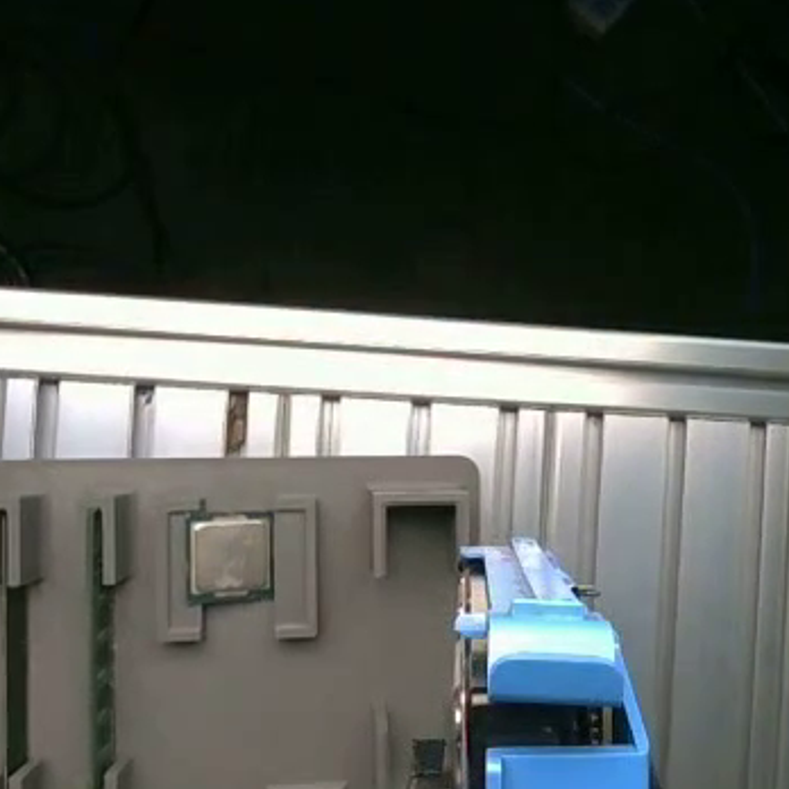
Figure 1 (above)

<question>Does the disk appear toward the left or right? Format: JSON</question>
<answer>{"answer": "right"}</answer>
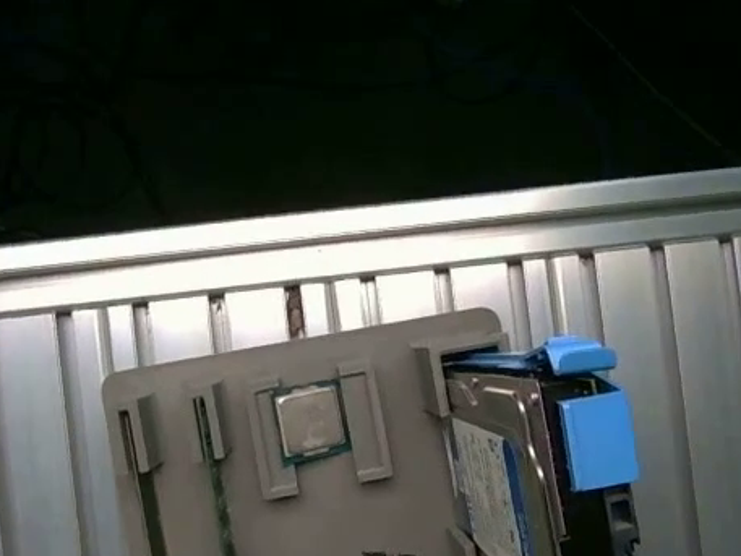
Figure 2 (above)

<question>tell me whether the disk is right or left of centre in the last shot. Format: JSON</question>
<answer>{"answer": "right"}</answer>
